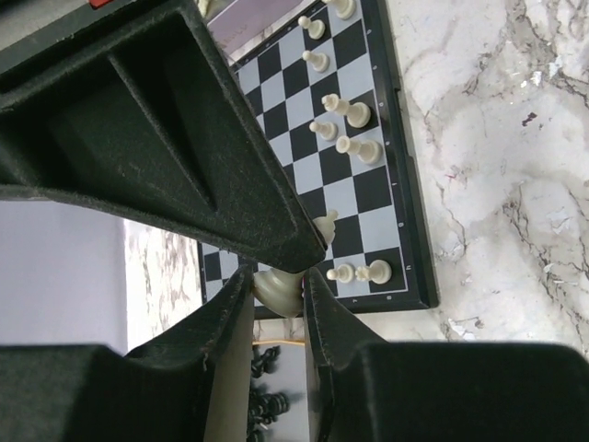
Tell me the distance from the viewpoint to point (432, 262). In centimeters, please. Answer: 29.2 cm
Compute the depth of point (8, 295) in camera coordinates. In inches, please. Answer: 22.2 in
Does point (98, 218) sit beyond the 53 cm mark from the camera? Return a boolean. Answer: true
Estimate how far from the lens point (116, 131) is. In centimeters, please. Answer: 11.3 cm
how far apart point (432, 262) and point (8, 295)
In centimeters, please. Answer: 58.0 cm
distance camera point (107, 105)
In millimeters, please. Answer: 112 mm
